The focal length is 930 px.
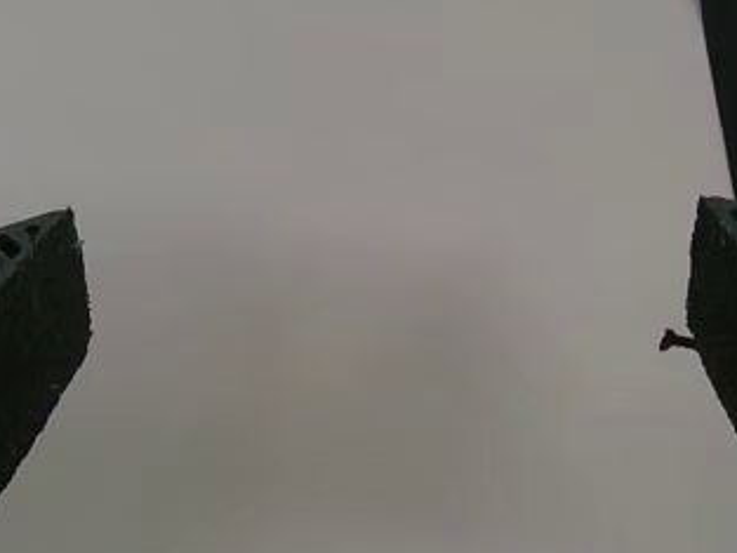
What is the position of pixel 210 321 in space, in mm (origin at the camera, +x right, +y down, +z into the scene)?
(-52, 15, 315)

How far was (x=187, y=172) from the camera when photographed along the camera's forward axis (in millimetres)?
354

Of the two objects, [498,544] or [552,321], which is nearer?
[498,544]

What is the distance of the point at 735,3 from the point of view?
0.39 metres

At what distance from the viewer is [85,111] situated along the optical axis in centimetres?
37.6

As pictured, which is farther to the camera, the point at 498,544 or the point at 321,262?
the point at 321,262

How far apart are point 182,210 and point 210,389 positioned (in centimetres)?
7.6

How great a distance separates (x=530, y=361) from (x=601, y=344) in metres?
0.02

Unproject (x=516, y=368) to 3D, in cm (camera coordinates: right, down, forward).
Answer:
(4.8, 2.9, 29.8)

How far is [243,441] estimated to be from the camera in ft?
0.95

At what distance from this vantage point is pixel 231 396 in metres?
0.30

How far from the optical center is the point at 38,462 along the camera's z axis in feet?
0.96

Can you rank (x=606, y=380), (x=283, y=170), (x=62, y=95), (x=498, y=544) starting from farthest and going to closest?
(x=62, y=95) > (x=283, y=170) > (x=606, y=380) > (x=498, y=544)

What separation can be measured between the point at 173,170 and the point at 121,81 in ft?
0.19

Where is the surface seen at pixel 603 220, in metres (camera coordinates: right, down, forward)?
(0.085, -0.020, 0.329)

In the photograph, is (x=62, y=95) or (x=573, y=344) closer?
(x=573, y=344)

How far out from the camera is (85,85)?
38.5 centimetres

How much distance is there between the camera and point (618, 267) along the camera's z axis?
31.7 cm

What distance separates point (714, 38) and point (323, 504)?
0.25 m

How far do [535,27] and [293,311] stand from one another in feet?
0.56

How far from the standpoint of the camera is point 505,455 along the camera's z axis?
28.1cm

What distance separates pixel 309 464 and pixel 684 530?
0.368 ft

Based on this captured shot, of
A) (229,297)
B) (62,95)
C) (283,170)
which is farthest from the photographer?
(62,95)
